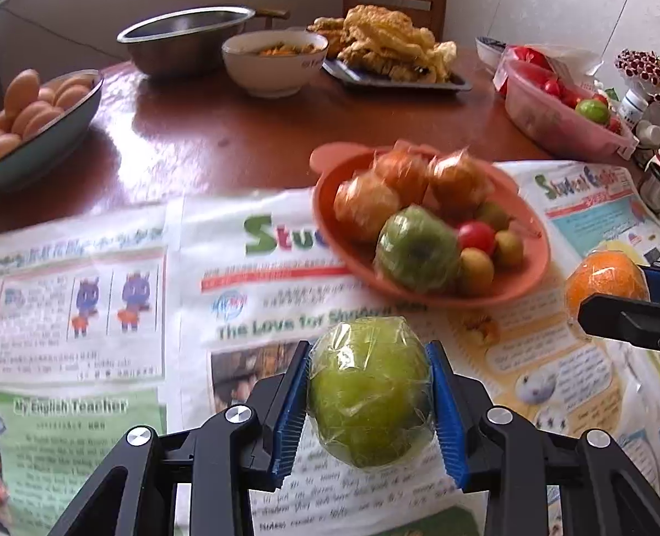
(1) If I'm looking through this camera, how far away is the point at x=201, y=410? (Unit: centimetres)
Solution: The z-distance from the camera to the point at x=201, y=410 is 13.8 centimetres.
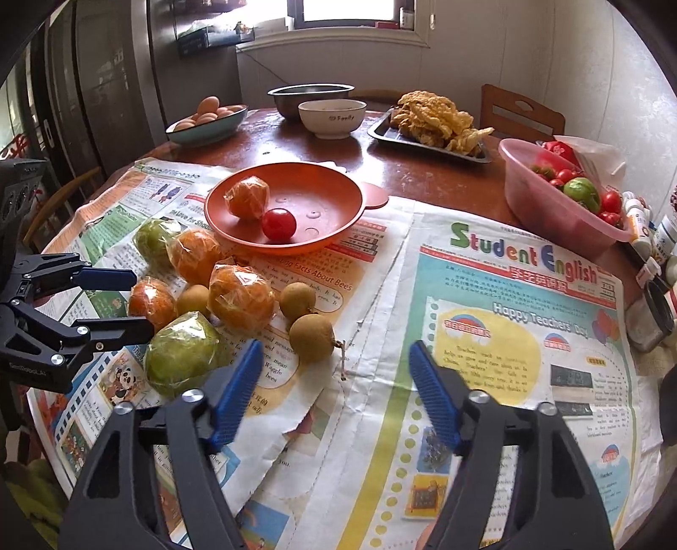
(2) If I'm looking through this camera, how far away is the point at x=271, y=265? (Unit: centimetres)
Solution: The z-distance from the camera to the point at x=271, y=265 is 19.6 centimetres.
